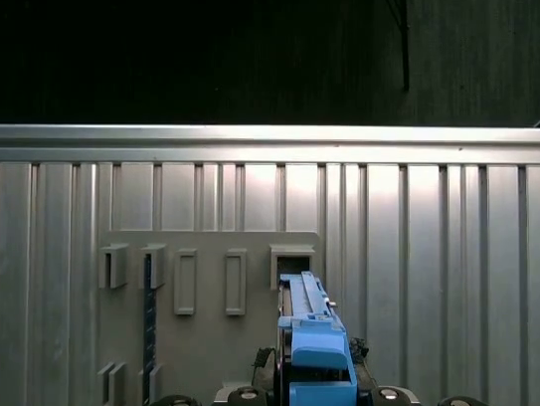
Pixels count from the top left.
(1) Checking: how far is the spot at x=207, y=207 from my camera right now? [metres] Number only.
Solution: 0.38
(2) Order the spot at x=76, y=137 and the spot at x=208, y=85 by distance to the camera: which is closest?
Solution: spot at x=76, y=137
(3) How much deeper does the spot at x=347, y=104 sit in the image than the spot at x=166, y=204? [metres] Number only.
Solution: 0.82
